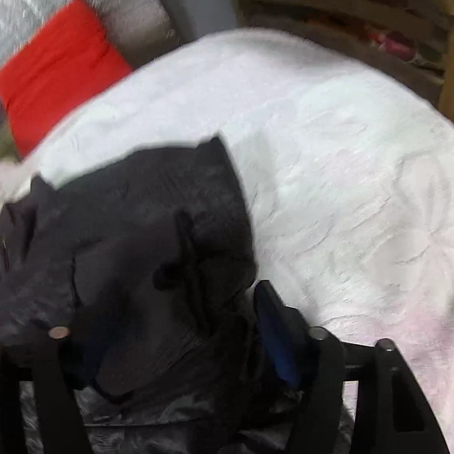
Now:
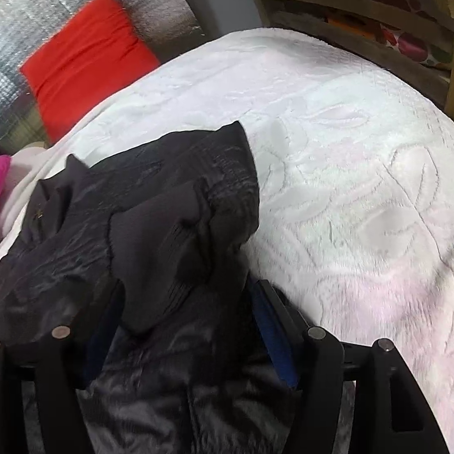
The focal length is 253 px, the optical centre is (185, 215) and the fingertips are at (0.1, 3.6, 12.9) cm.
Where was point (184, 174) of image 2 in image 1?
[159, 201]
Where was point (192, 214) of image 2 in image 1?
[173, 254]
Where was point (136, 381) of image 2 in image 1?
[116, 443]
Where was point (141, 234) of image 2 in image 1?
[111, 277]
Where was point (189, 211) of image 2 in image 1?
[169, 250]
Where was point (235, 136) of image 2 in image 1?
[217, 156]
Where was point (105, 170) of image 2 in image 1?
[69, 194]
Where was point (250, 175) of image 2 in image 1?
[239, 203]
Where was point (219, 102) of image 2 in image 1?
[196, 110]
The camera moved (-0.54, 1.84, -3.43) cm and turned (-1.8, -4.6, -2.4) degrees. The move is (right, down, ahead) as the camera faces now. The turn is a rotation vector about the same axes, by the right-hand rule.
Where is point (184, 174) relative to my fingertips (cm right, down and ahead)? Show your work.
In image 1: (159, 201)
Lens distortion: small
Without the rotation = (159, 201) rotated by (1.8, 4.6, 2.4) degrees = (180, 192)
Parallax in y = 192 − 174 = 18 px
Pixels from centre = 192 − 215 = -23 px
Depth = (focal length × move down − pixels from centre × move ahead) ÷ parallax = (253 × 1.84 − (-23) × (-3.43)) ÷ 18 = (465.52 − 78.89) ÷ 18 = 386.63 ÷ 18 = 21.5 cm
Right of the camera = (x − centre x) × depth ÷ focal length = (184 − 185) × 21.5 ÷ 253 = -0.1 cm
Down from the camera = (y − centre y) × depth ÷ focal length = (174 − 215) × 21.5 ÷ 253 = -3.5 cm
From the fingertips = (right, down, depth) − fingertips = (-0.1, -3.5, 21.5) − (0.1, 3.6, 12.9) = (-0.2, -7.1, 8.6) cm
Between the fingers? no
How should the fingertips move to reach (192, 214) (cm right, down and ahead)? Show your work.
In image 1: (173, 254)
Lens distortion: small
Without the rotation = (173, 254) rotated by (1.8, 4.6, 2.4) degrees = (192, 246)
Parallax in y = 246 − 214 = 32 px
Pixels from centre = 246 − 215 = 31 px
Depth = (focal length × move down − pixels from centre × move ahead) ÷ parallax = (253 × 1.84 − 31 × (-3.43)) ÷ 32 = (465.52 − (-106.33)) ÷ 32 = 571.85 ÷ 32 = 17.9 cm
Right of the camera = (x − centre x) × depth ÷ focal length = (192 − 185) × 17.9 ÷ 253 = 0.5 cm
Down from the camera = (y − centre y) × depth ÷ focal length = (214 − 215) × 17.9 ÷ 253 = -0.1 cm
From the fingertips = (right, down, depth) − fingertips = (0.5, -0.1, 17.9) − (0.1, 3.6, 12.9) = (0.4, -3.7, 5.0) cm
Between the fingers? no
